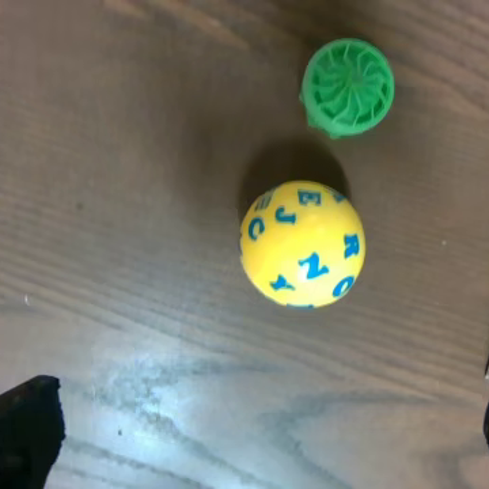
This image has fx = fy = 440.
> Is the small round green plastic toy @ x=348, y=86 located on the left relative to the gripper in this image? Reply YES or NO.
NO
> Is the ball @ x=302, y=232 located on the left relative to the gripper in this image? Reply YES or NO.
NO
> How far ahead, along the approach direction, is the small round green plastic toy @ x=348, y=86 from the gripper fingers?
18.6 cm
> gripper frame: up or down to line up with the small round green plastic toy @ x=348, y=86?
up
